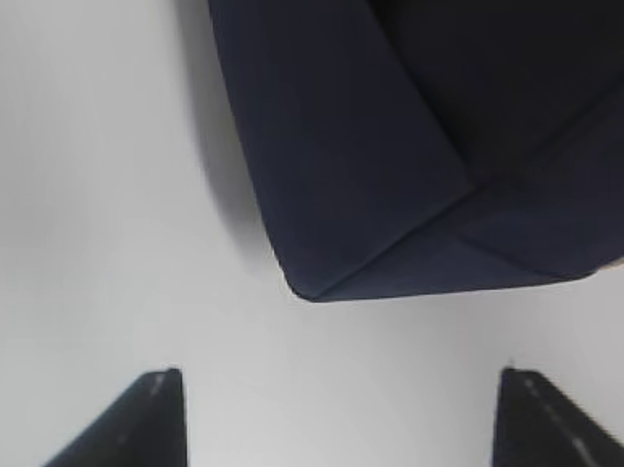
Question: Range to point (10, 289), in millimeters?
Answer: 309 mm

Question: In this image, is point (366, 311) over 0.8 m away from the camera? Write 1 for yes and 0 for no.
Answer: 0

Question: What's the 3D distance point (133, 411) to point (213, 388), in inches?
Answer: 9.2 in

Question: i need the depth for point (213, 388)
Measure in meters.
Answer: 0.332 m

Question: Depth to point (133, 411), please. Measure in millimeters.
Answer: 102 mm

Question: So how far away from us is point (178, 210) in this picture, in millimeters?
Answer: 330 mm

